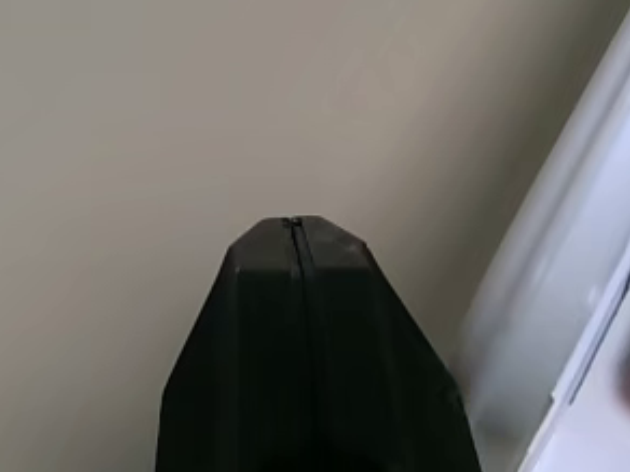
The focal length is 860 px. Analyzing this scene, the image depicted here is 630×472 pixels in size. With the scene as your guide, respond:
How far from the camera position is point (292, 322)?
0.09 m

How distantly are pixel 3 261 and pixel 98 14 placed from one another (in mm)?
74

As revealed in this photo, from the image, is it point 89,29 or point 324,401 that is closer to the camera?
point 324,401

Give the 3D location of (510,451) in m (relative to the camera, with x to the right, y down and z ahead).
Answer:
(0.037, 0.041, 0.166)

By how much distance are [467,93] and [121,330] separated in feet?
0.33

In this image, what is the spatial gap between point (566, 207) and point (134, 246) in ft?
0.31

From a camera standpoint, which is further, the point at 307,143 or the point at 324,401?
the point at 307,143

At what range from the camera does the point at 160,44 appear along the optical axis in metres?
0.22

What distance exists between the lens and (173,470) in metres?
0.08

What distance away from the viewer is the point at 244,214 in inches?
7.83

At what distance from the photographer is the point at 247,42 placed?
22.0 cm

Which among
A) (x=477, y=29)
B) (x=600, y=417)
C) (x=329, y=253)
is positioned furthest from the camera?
(x=477, y=29)

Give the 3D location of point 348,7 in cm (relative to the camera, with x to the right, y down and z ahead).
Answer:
(0.9, -6.0, 22.4)

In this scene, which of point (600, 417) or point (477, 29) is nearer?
point (600, 417)

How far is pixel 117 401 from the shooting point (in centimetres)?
18.1

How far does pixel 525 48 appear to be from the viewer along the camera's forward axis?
0.22m

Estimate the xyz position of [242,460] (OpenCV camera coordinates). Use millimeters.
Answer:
(-6, 19, 74)

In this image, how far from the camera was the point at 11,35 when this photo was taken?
22.2cm

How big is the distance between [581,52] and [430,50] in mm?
37

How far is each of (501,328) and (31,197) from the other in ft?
0.37

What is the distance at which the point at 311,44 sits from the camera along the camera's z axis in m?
0.22

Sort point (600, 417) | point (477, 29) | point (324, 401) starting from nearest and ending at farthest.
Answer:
1. point (324, 401)
2. point (600, 417)
3. point (477, 29)
